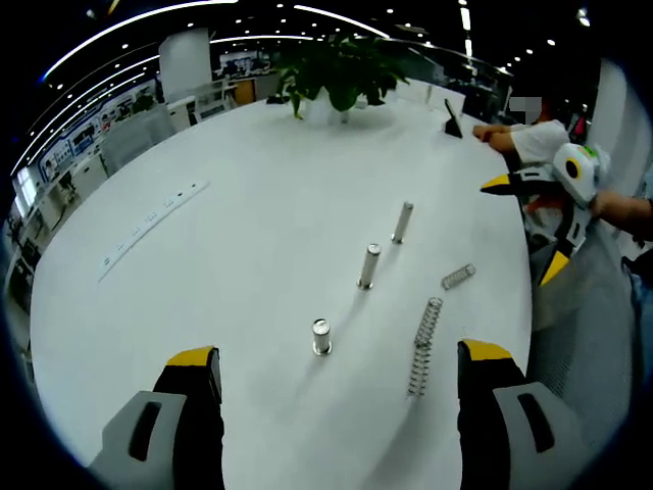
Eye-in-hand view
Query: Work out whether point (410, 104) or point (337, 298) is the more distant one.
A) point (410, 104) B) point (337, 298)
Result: A
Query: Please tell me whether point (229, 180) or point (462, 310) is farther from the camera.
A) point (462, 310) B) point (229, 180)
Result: B
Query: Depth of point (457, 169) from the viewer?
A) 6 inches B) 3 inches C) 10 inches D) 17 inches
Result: D
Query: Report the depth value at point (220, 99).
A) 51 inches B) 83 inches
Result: B
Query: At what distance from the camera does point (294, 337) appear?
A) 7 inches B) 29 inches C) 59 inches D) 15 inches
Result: A
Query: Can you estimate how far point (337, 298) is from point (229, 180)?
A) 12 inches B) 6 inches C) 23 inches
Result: A
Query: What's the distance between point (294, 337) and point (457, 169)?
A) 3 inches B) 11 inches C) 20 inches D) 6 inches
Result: C
